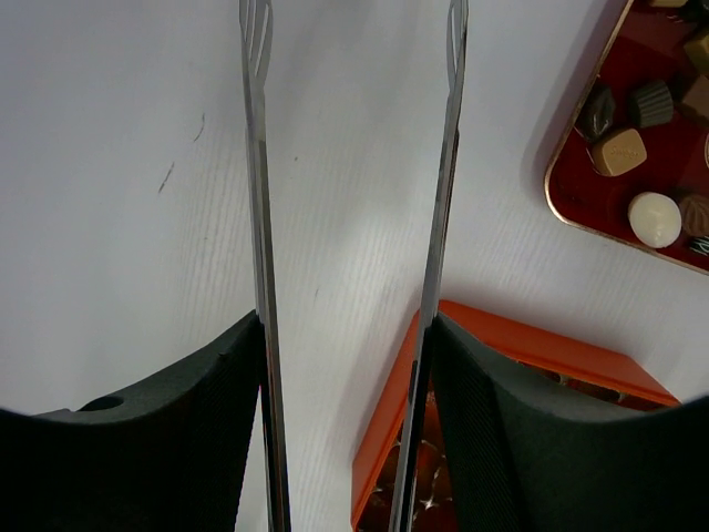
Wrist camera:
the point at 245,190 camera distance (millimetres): 290
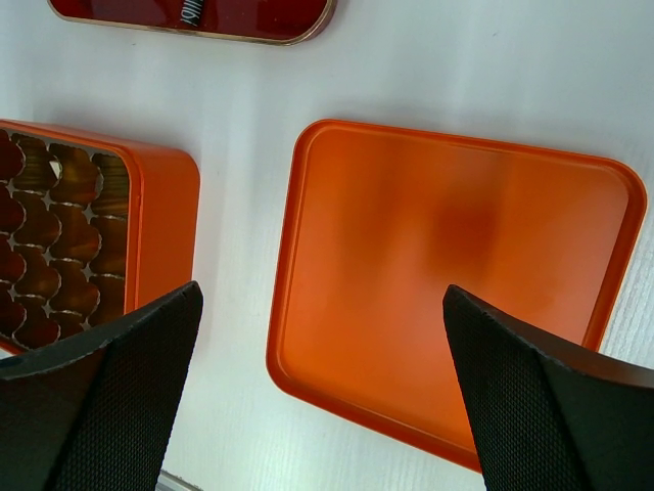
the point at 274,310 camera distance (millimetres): 279
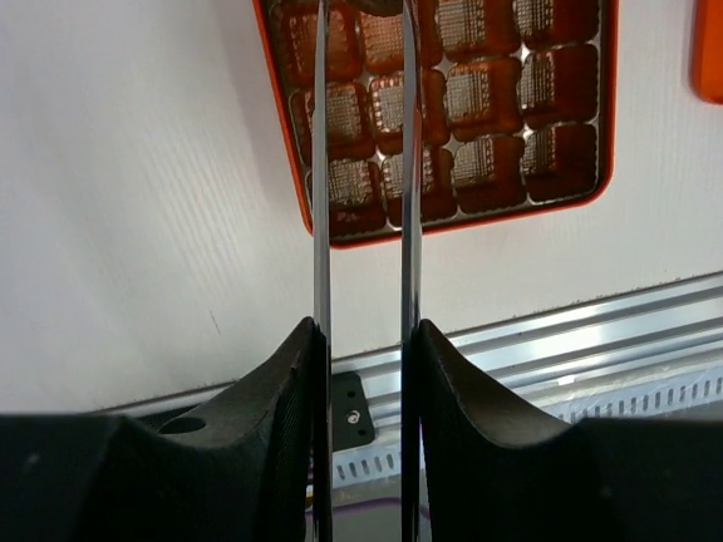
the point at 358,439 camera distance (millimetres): 417
